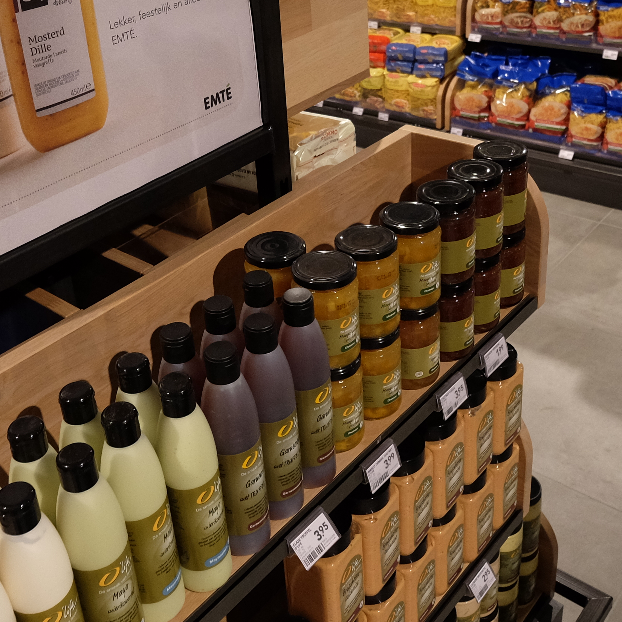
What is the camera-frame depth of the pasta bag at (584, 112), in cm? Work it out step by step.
Edges: (588, 82), (584, 148)
Real span across the line of sight ≈ 23.2 cm
Span in the image = √((588 − 584)² + (148 − 82)²) = 66 px
Focal length ≈ 870 px
Distance from the camera = focal length × real span ÷ span in the image = 870 × 23.2 ÷ 66 = 305.8 cm
